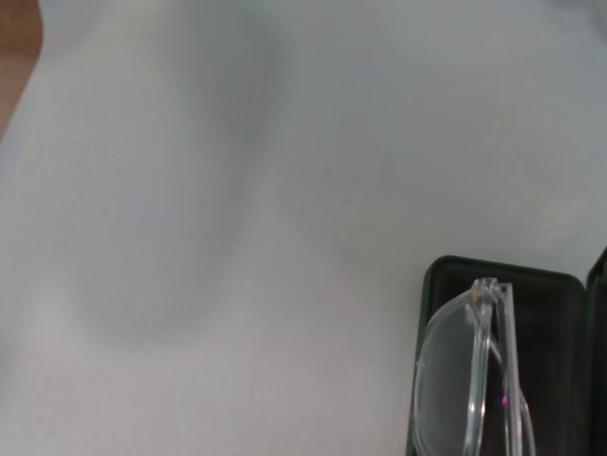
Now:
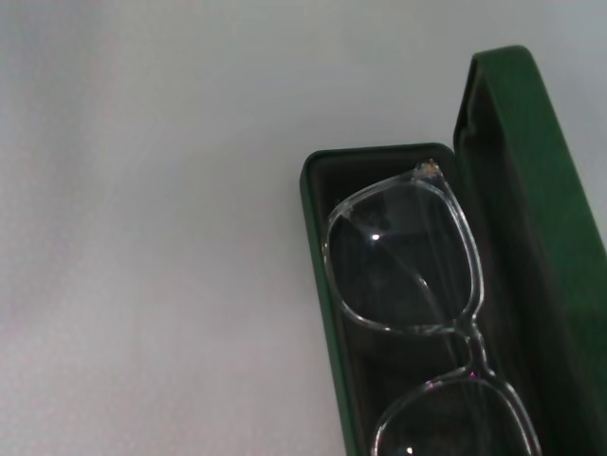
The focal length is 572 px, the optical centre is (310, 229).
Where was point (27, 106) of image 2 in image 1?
[209, 171]
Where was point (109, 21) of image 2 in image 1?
[289, 101]
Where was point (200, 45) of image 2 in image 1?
[362, 134]
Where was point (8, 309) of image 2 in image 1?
[164, 344]
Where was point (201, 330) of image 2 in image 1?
[307, 399]
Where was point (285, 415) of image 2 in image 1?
out of view
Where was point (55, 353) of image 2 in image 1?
[191, 390]
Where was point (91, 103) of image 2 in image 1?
[260, 175]
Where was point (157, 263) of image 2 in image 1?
[284, 331]
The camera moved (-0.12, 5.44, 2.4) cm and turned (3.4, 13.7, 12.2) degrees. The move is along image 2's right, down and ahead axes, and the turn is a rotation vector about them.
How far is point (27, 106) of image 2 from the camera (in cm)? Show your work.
In image 1: (209, 171)
Lens distortion: small
Without the rotation = (209, 171) rotated by (-3.4, -13.7, -12.2) degrees = (53, 241)
Parallax in y = 241 - 106 = 135 px
Pixels from centre = 241 - 229 = 12 px
Depth = (focal length · move down - pixels from centre · move ahead) / parallax = (572 · 5.44 - 12 · 2.4) / 135 = (3111.68 - 28.8) / 135 = 3082.88 / 135 = 22.8 cm
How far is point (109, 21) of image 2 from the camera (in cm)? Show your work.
In image 1: (289, 101)
Lens distortion: small
Without the rotation = (289, 101) rotated by (-3.4, -13.7, -12.2) degrees = (126, 154)
Parallax in y = 154 - 21 = 133 px
Pixels from centre = 154 - 229 = -75 px
Depth = (focal length · move down - pixels from centre · move ahead) / parallax = (572 · 5.44 - (-75) · 2.4) / 133 = (3111.68 - (-180)) / 133 = 3291.68 / 133 = 24.7 cm
